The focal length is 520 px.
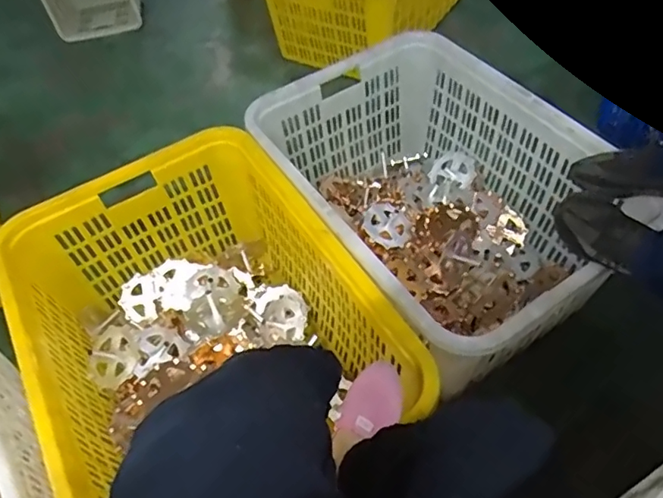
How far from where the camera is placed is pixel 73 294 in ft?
3.852

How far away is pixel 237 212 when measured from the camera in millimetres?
1326

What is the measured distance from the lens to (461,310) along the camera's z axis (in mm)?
1185

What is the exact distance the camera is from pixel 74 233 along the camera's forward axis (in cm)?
112.8

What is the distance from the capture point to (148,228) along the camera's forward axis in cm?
123.1

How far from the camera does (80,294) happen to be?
1181 millimetres

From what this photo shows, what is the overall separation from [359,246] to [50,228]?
65.6 centimetres

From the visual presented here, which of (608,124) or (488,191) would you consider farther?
(608,124)

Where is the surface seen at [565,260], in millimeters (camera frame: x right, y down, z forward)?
(569, 27, 1272)

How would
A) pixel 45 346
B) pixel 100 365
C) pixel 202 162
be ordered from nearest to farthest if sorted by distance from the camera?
pixel 45 346 < pixel 100 365 < pixel 202 162

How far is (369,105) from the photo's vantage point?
1.386 m

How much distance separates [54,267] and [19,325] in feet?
0.757

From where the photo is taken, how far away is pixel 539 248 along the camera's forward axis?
1.295 metres

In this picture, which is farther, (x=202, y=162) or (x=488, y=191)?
(x=488, y=191)

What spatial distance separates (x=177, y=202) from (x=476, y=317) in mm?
742

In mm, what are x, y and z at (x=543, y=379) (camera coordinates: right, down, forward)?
(437, 268, 1080)

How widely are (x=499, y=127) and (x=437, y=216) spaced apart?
26.3 cm

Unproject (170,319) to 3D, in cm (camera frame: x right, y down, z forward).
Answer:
(-36.9, 16.1, 120.0)

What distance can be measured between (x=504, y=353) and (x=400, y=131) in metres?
0.702

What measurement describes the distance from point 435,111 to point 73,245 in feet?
3.138

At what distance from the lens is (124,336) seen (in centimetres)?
109.3

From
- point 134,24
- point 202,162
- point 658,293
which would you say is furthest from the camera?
point 134,24

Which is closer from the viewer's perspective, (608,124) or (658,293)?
(658,293)
